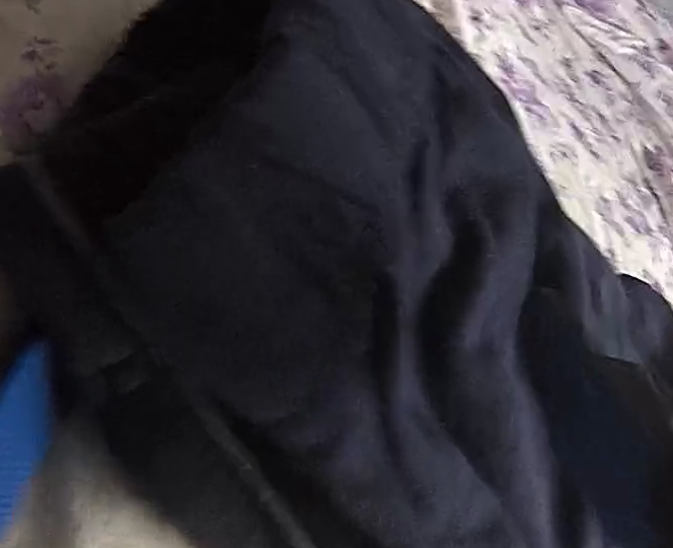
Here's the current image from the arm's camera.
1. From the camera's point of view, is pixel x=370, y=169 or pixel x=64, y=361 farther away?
Pixel x=370, y=169
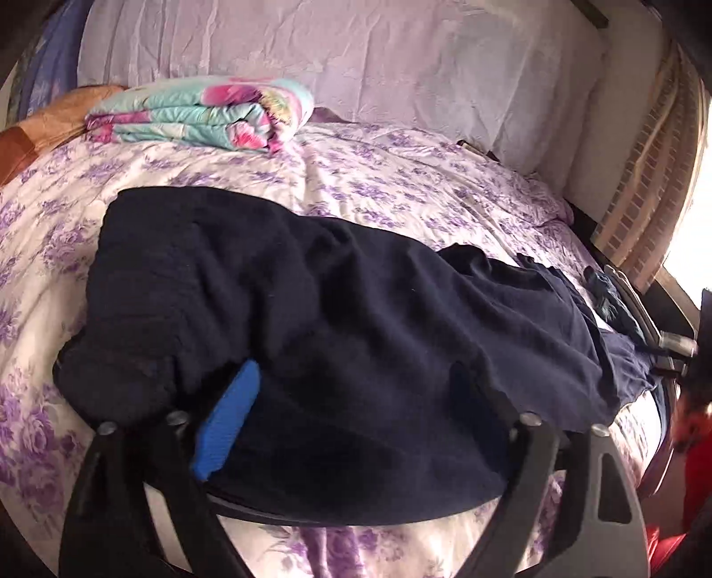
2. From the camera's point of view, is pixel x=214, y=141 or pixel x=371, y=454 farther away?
Pixel x=214, y=141
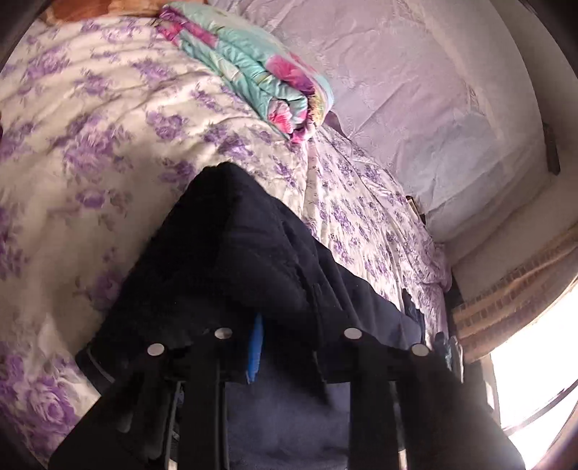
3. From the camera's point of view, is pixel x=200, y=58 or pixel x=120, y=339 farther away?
Pixel x=200, y=58
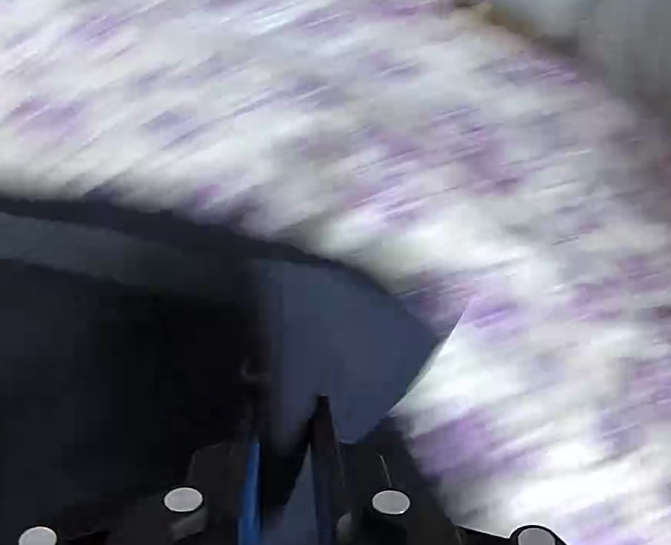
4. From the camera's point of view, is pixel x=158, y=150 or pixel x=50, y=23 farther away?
Pixel x=50, y=23
